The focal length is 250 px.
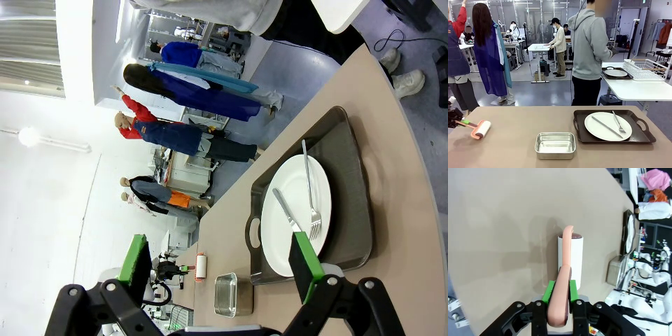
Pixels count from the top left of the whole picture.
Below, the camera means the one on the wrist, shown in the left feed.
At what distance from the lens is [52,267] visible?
401.4 cm

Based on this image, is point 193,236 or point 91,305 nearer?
point 91,305

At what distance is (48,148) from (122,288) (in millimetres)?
6422

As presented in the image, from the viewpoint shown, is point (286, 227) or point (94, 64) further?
point (94, 64)

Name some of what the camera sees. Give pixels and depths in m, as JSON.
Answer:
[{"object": "dark tray", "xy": [351, 198], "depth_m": 0.387}, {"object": "fork", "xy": [308, 185], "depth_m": 0.481}, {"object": "plate", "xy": [277, 240], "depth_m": 0.559}]

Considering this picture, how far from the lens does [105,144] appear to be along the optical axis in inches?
215.31

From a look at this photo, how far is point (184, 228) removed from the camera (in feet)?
18.382

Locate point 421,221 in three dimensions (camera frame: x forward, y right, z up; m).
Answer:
(0.252, 0.252, -0.062)

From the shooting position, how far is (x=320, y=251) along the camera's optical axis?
1.322ft

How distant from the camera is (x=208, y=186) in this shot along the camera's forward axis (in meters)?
4.860

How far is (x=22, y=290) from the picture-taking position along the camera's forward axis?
349.4 centimetres

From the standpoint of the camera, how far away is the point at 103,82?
414.0 cm

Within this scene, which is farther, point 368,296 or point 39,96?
point 39,96

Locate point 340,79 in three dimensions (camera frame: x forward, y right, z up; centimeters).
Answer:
(46.8, 24.1, 19.3)

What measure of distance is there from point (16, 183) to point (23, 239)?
1.292 m

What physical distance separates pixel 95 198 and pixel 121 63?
2.894 metres

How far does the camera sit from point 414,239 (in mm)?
256

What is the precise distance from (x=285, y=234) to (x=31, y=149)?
6.353m
